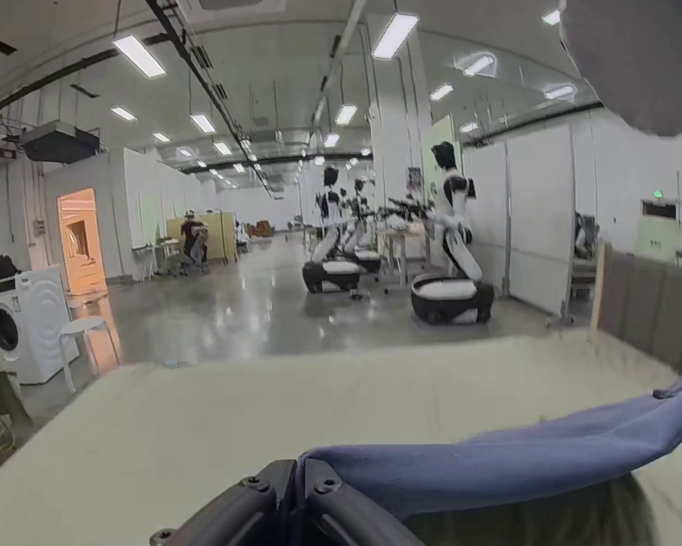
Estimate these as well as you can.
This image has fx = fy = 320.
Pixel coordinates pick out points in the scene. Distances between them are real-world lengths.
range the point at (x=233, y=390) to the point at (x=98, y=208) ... 742.2 cm
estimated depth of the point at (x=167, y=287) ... 531.4 cm
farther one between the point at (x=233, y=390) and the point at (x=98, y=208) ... the point at (x=98, y=208)
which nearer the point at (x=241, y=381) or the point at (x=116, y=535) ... the point at (x=116, y=535)
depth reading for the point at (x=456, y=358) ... 95.5 cm
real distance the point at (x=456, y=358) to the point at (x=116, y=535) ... 98.5 cm
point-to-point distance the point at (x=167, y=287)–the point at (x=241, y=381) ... 534.6 cm
